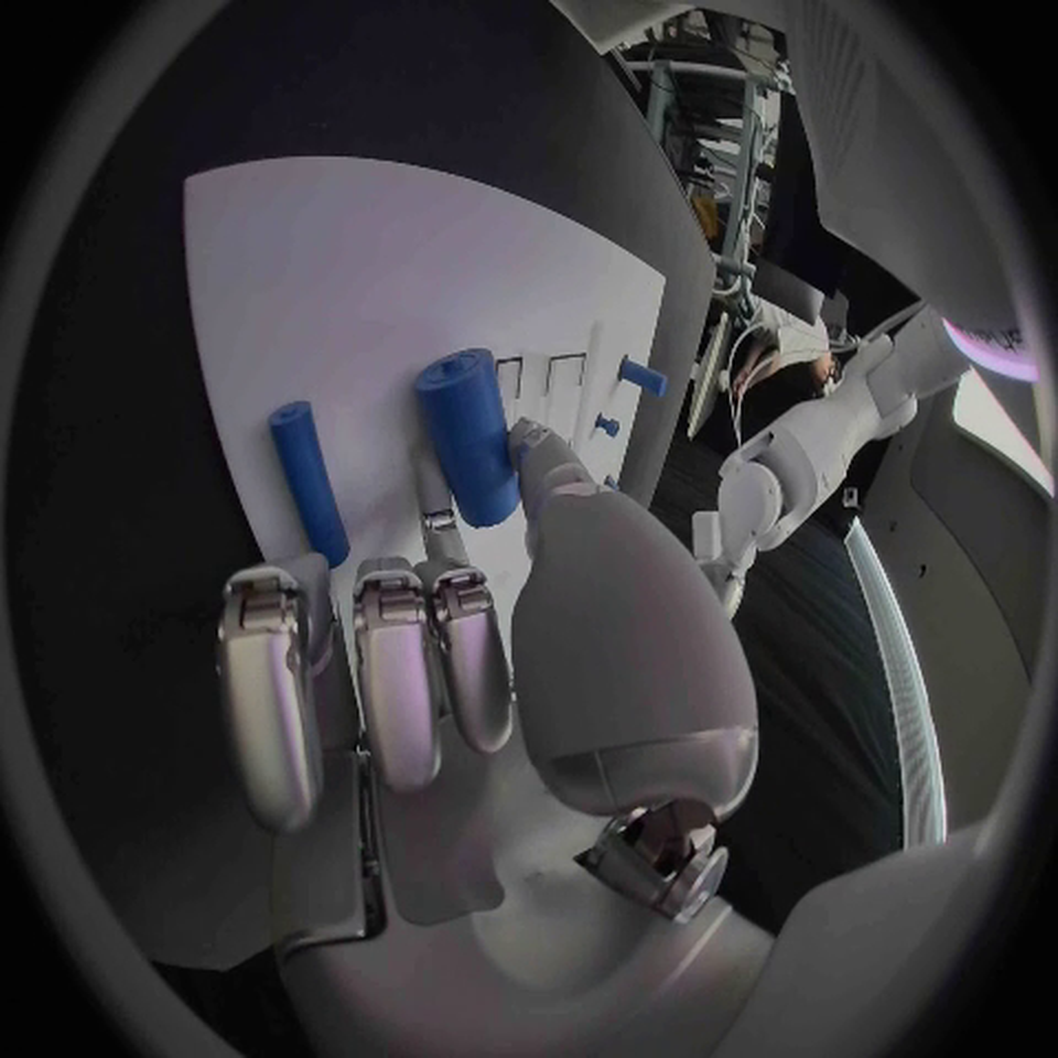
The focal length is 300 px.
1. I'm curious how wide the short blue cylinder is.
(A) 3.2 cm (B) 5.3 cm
A
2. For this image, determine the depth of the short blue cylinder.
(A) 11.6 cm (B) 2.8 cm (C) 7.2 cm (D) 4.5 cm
A
